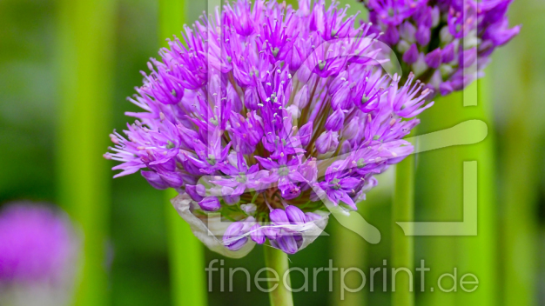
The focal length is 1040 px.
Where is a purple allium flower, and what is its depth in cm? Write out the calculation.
Position in the image: (267, 121)
Opposite edges: (118, 170), (411, 79)
Span in the image = √((411 - 118)² + (170 - 79)²) = 307 px
Physical span ≈ 8.5 cm
Depth = focal length · physical span / span in the image = 1040 · 8.5 / 307 = 28.8 cm
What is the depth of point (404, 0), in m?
0.311
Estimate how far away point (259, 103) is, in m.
0.286
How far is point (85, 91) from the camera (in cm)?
42.1
